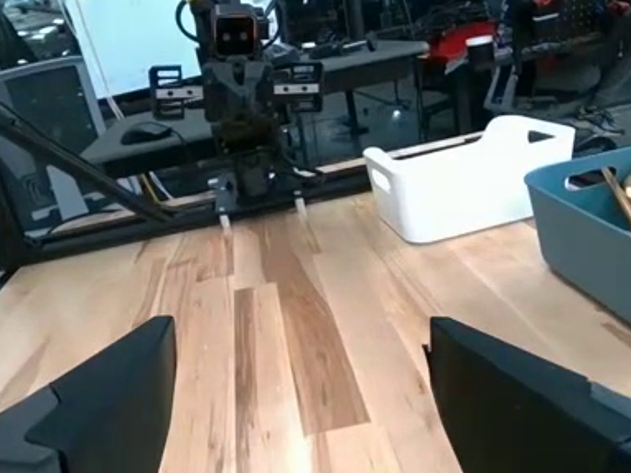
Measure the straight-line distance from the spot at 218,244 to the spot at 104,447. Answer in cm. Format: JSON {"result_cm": 62.2}
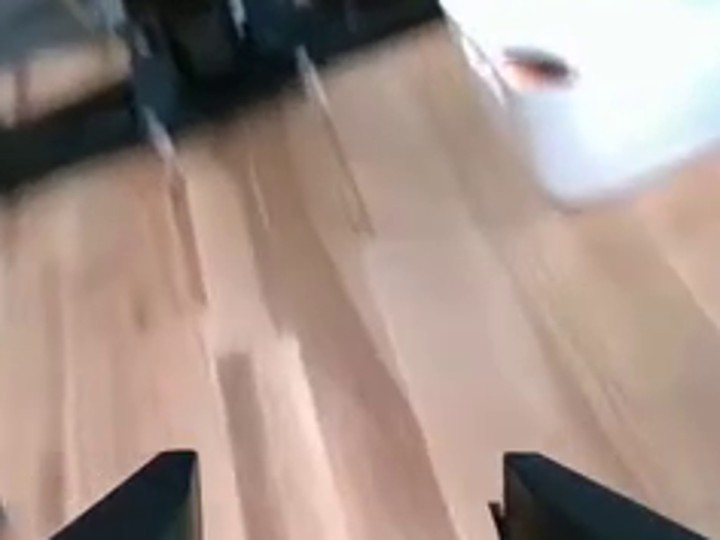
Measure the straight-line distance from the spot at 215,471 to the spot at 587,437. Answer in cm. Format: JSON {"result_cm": 17.0}
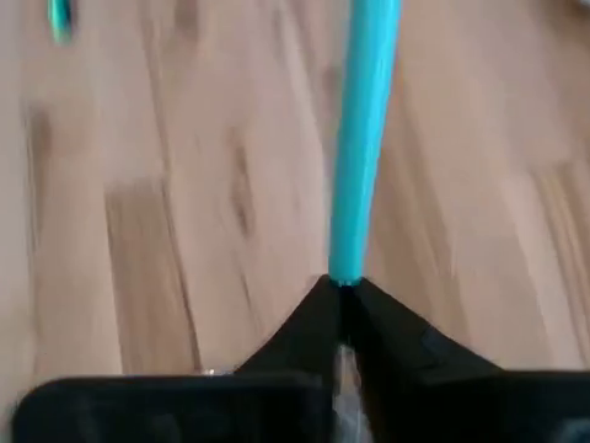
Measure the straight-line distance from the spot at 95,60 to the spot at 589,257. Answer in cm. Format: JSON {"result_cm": 30.9}
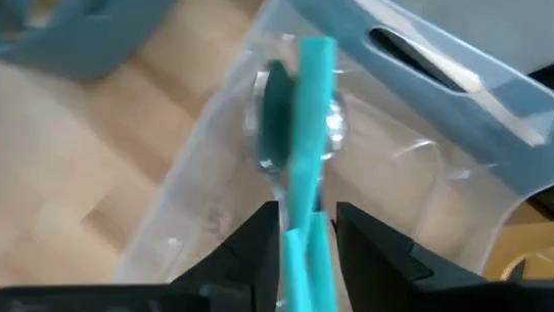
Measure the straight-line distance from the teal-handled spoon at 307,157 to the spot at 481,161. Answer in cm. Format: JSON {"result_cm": 11.6}
